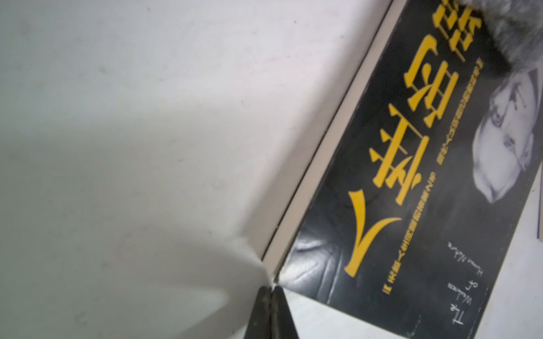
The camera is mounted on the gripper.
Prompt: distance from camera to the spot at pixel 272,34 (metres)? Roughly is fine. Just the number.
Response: 0.09

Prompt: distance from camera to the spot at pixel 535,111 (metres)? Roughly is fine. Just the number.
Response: 0.15

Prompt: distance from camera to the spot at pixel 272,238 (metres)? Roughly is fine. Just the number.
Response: 0.10

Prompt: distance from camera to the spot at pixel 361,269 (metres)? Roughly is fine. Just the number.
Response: 0.10

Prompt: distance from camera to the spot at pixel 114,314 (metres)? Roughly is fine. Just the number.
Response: 0.08

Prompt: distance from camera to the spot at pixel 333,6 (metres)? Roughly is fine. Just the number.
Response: 0.10

